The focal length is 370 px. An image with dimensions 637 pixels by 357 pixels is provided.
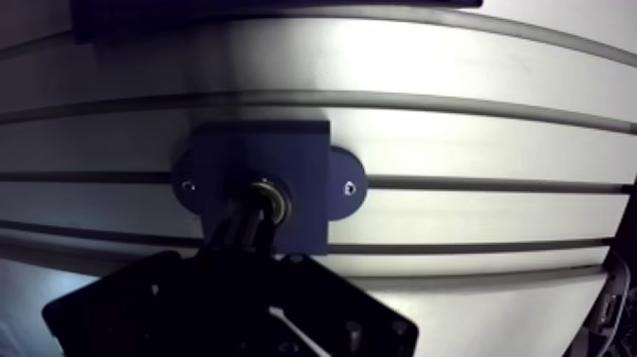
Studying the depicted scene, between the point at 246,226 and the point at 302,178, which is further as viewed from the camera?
the point at 302,178

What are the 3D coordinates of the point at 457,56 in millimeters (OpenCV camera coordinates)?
(79, -73, 181)

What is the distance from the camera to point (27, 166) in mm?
221

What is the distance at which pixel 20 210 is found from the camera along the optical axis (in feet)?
0.787

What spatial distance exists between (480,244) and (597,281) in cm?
13.1

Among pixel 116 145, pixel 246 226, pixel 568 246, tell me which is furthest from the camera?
pixel 568 246

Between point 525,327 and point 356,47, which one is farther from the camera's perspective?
point 525,327

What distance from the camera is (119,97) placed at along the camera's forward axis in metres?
0.197

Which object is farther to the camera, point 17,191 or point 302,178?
point 17,191

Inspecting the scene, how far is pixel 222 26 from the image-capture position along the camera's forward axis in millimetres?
179

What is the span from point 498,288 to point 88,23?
1.053 ft

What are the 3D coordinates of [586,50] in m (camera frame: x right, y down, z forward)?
(0.176, -0.089, 0.175)

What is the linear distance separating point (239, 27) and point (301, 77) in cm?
4.5

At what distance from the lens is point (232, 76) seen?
192 mm

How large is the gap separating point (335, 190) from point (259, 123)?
0.189 ft

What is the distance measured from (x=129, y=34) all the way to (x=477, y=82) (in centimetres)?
20.4

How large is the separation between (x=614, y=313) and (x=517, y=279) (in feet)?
0.461

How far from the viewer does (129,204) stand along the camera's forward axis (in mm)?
232

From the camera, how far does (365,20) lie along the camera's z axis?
17.6 cm

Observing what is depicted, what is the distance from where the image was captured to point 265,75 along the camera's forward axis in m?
0.191

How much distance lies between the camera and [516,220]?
22.6cm

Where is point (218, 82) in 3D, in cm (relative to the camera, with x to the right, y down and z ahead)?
(-5.4, -5.9, 19.3)

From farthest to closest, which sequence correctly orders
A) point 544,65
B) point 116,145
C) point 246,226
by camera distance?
1. point 116,145
2. point 544,65
3. point 246,226
